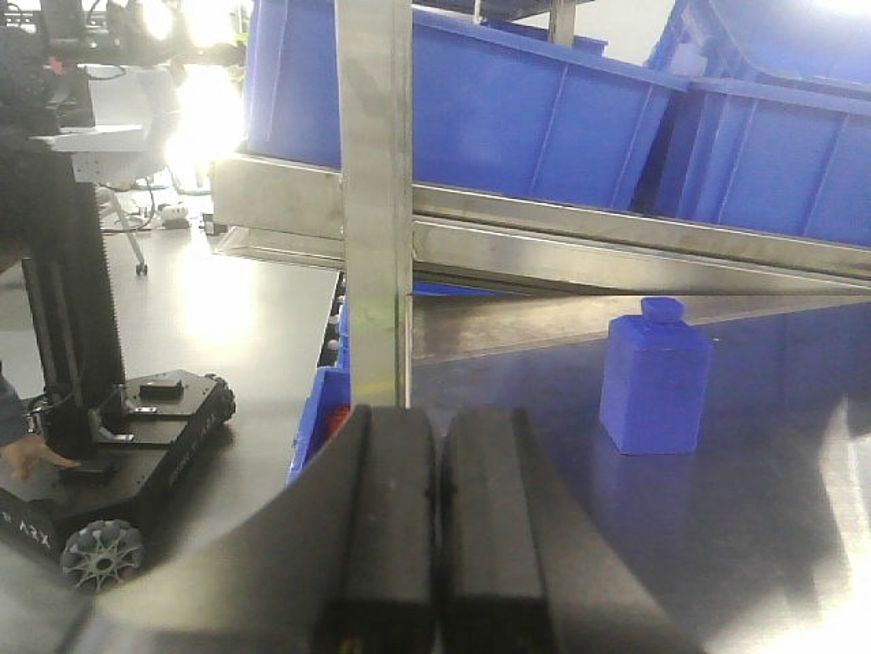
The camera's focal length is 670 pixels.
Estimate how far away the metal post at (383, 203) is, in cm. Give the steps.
Physical size ≈ 6.1 cm
Endpoints: (343, 203), (410, 203)
Apparent size = 410 - 343 = 67 px
Depth = focal length × physical size / apparent size = 670 × 6.1 / 67 = 61.0 cm
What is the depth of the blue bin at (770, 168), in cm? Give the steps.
Physical size ≈ 14.7 cm
Endpoints: (761, 229), (783, 89)
Apparent size = √((783 - 761)² + (229 - 89)²) = 142 px
Depth = focal length × physical size / apparent size = 670 × 14.7 / 142 = 69.4 cm
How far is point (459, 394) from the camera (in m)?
0.461
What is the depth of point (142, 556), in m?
1.383
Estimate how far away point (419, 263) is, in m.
0.655
